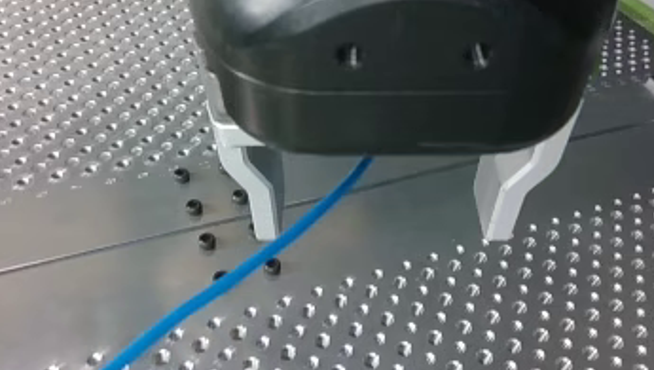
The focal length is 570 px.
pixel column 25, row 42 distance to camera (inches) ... 19
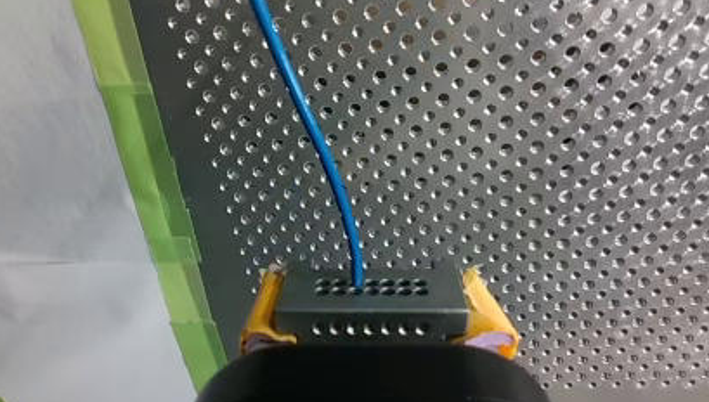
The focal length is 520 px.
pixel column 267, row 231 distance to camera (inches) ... 16
